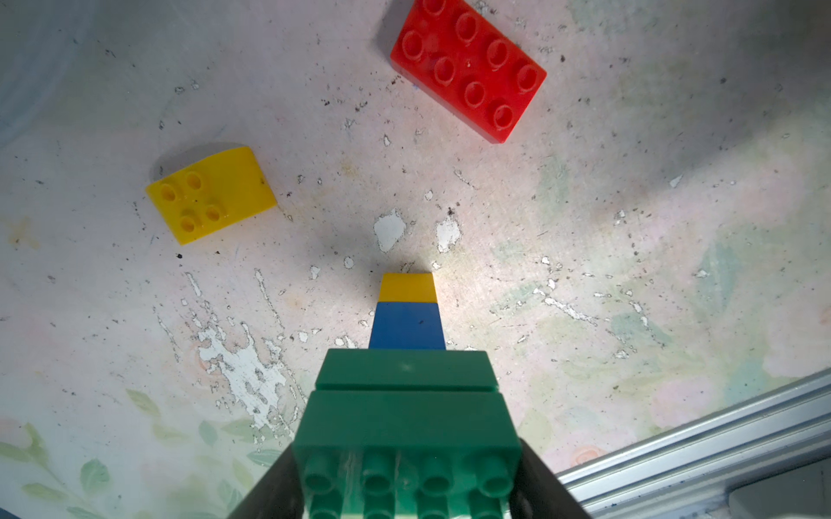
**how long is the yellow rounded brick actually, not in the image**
5.7cm

